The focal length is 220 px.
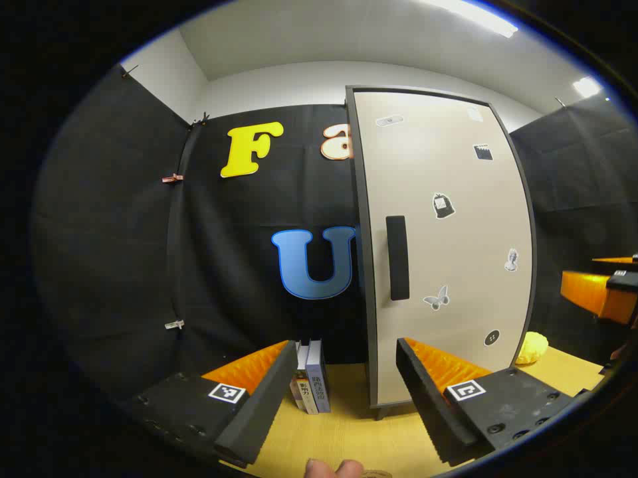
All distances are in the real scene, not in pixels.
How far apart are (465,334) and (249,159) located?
1016mm

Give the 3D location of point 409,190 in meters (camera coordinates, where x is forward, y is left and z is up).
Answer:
(0.331, -0.153, 0.095)

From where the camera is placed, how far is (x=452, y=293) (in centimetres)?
30.8

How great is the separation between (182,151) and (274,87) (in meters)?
0.638

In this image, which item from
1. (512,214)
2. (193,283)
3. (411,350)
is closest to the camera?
(411,350)

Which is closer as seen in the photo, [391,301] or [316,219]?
[391,301]

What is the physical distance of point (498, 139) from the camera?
0.975 feet

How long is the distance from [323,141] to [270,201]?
1.271 feet

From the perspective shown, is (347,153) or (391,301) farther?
(347,153)

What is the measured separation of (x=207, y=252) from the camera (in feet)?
2.673

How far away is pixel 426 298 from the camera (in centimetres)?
31.6

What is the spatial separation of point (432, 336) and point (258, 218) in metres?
0.745

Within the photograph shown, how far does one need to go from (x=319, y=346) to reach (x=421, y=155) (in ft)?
1.964

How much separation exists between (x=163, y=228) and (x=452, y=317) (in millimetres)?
1044

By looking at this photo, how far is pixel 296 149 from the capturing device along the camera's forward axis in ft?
2.799

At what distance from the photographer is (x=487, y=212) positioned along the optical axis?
0.991 ft

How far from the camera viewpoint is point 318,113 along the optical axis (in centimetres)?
87.8

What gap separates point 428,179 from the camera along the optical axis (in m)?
0.326

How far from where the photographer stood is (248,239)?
0.822 metres

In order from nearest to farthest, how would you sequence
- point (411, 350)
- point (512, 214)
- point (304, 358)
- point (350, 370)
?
point (411, 350)
point (512, 214)
point (304, 358)
point (350, 370)

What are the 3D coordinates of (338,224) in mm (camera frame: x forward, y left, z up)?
(806, -74, 65)

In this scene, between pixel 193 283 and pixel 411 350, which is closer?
pixel 411 350

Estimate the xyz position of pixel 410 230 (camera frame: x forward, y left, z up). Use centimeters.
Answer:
(32.7, -15.0, 1.6)
